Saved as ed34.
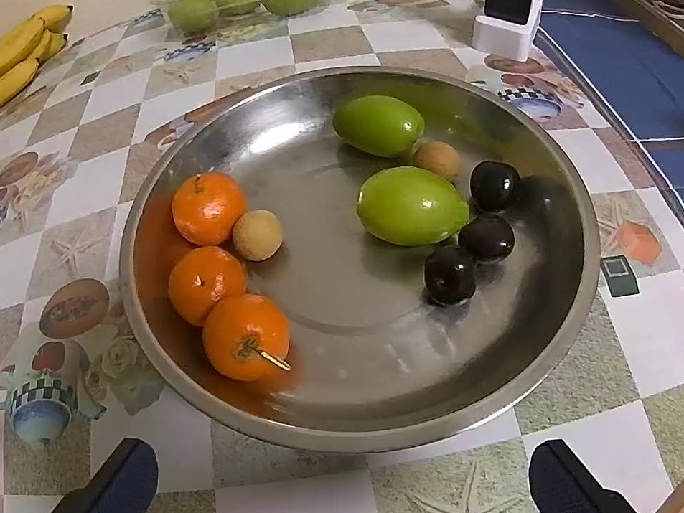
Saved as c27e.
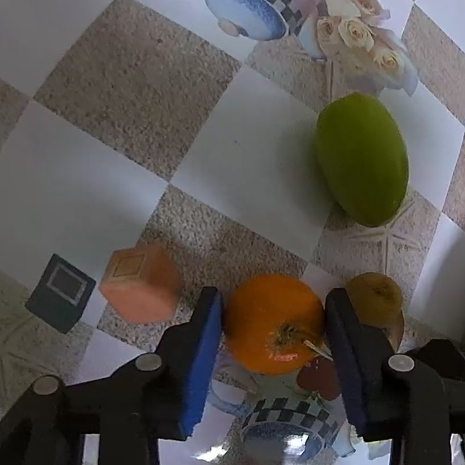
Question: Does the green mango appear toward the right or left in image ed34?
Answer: left

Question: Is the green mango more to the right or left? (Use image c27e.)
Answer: right

